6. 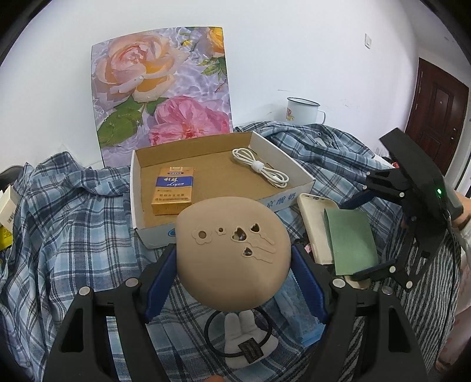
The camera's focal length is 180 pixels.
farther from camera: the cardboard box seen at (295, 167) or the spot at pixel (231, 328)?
cardboard box seen at (295, 167)

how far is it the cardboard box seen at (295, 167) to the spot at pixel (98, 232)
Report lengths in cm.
31.3

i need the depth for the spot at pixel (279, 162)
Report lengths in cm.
30.9

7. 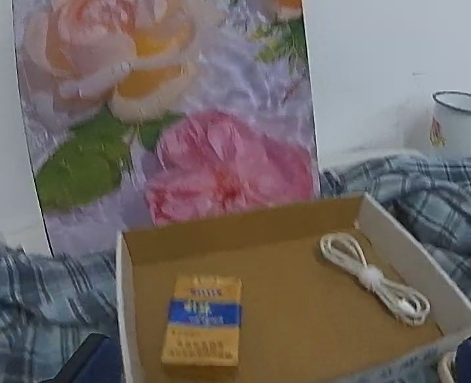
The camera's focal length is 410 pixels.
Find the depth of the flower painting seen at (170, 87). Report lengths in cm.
38.5

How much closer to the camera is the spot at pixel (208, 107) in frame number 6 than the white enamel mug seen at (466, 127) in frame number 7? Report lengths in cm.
12.7

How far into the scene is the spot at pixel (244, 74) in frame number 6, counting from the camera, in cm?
43.9

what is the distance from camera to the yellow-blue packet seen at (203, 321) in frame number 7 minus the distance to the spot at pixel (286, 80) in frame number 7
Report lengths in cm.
-13.1

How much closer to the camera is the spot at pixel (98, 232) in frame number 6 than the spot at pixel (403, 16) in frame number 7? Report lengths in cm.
32.8

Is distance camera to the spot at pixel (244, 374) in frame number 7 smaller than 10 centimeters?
no

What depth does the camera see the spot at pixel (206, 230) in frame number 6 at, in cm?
11.4

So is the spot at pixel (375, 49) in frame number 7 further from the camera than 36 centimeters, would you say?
yes

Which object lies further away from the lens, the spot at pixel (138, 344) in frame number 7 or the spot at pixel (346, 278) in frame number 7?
spot at pixel (346, 278) in frame number 7

